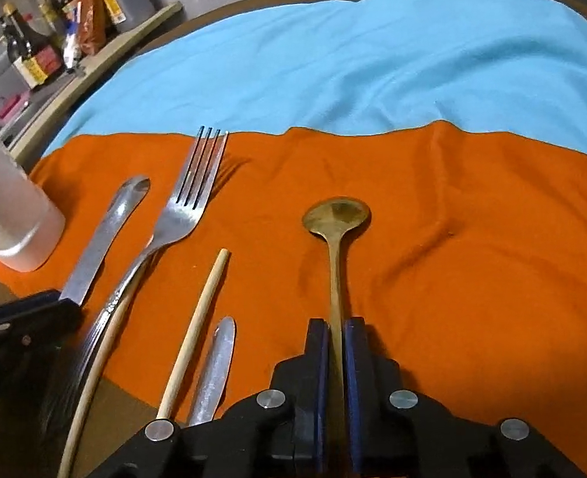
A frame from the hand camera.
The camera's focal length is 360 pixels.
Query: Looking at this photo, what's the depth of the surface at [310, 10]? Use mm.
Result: Estimated at 249 mm.
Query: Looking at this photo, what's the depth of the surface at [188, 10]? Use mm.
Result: Estimated at 667 mm.
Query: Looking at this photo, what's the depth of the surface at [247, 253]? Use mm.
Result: Estimated at 157 mm.
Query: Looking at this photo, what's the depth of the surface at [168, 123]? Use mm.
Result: Estimated at 246 mm.
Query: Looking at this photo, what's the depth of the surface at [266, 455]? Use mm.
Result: Estimated at 66 mm.
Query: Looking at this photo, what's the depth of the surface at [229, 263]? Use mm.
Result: Estimated at 157 mm.
